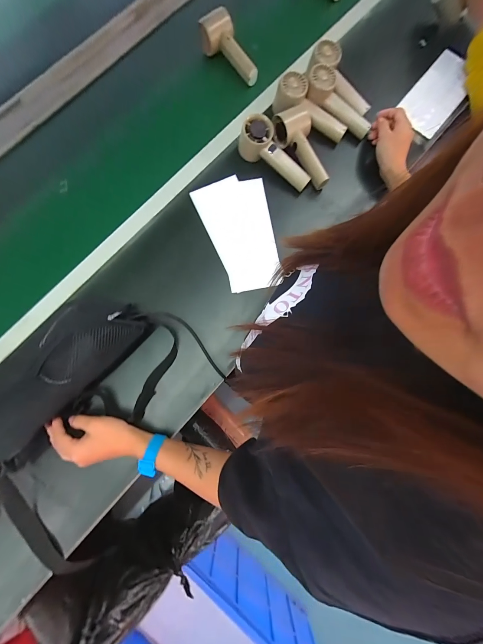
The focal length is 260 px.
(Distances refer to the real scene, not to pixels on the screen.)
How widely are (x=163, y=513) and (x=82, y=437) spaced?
0.427 m

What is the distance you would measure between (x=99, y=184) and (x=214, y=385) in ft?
2.316

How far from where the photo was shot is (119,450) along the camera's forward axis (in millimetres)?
391

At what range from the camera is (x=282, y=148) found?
0.516 meters

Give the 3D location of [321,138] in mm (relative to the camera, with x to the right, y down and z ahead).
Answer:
(163, -371, 525)

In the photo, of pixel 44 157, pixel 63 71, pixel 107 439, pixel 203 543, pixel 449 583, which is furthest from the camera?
pixel 44 157

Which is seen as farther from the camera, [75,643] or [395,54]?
[395,54]

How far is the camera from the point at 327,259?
0.276 metres

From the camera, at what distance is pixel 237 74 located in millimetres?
582

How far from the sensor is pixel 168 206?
493mm

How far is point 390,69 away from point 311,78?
0.935 ft

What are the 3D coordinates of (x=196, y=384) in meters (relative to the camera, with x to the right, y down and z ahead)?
(-0.080, 0.111, 0.459)

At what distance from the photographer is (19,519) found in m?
0.392

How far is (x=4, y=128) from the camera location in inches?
22.63

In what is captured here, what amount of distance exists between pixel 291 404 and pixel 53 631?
0.739 m

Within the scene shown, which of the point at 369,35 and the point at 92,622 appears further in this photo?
the point at 369,35

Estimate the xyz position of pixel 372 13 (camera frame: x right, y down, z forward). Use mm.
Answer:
(285, -670, 562)

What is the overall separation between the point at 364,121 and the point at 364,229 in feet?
1.438

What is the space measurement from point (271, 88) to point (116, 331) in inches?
22.00

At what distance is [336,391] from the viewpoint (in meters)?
0.193

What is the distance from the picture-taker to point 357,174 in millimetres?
525

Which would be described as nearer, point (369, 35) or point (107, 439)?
point (107, 439)

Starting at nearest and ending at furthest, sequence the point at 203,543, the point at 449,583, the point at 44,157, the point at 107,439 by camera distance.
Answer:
the point at 449,583 → the point at 107,439 → the point at 203,543 → the point at 44,157
